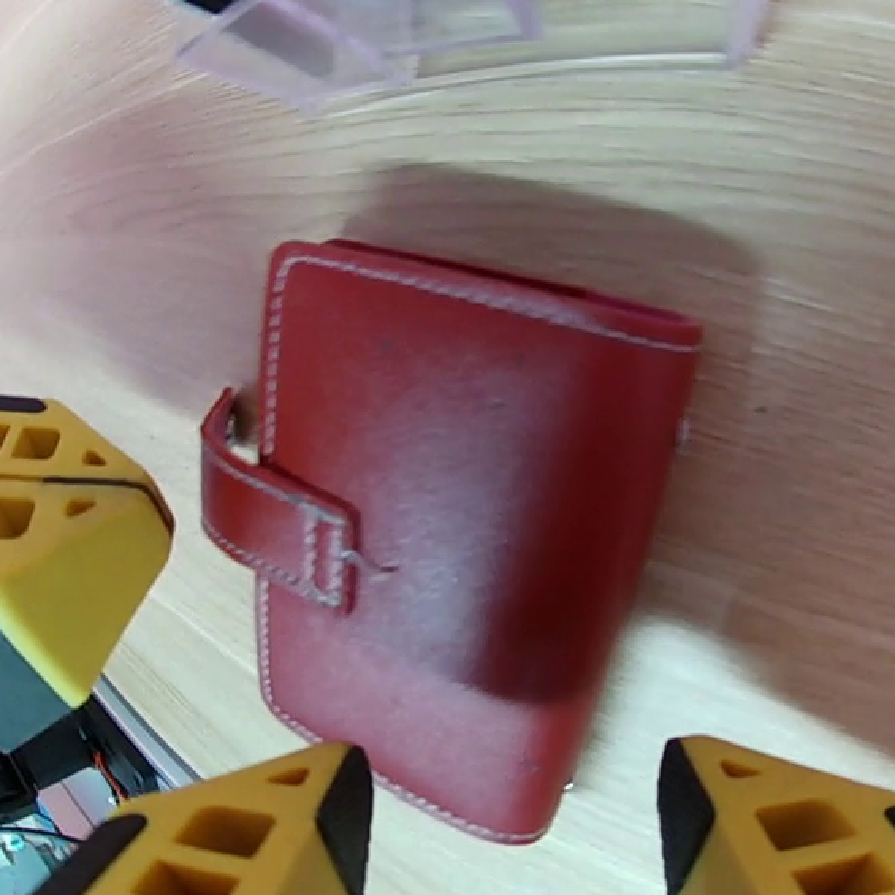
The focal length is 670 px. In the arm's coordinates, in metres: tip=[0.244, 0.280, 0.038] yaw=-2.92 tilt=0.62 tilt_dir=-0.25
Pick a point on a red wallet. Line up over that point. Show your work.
Red wallet: pixel (442, 512)
Spot straight below the gripper: (575, 716)
Offset right in the picture: about -0.022 m
Offset up in the picture: about 0.034 m
Picture right, in the arm's axes = (cos(yaw), sin(yaw)) = (cos(-2.92), sin(-2.92)) = (-0.976, -0.220)
Picture up, in the arm's axes = (-sin(yaw), cos(yaw)) = (0.220, -0.976)
Move = offset right * picture right + offset up * picture up = -0.022 * (-0.976, -0.220) + 0.034 * (0.220, -0.976) = (0.029, -0.028) m
New position = tip + move = (0.244, 0.280) + (0.029, -0.028) = (0.273, 0.252) m
Distance to move = sqrt(0.029^2 + (-0.028)^2) = 0.040 m
Lined up already (within 0.02 m)? 0.040 >= 0.02, so no
